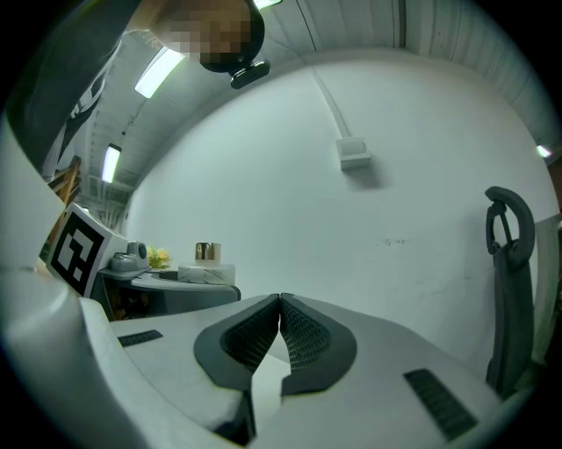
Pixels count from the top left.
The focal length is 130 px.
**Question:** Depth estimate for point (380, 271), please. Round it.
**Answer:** 28 cm

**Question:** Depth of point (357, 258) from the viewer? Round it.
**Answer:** 30 cm

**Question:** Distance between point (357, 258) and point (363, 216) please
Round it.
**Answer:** 11 cm

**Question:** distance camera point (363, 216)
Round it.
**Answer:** 32 cm

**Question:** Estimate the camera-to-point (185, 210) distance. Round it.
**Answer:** 67 cm

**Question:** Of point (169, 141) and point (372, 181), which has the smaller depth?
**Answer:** Point (372, 181)

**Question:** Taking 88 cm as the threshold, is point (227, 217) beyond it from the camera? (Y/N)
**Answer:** N

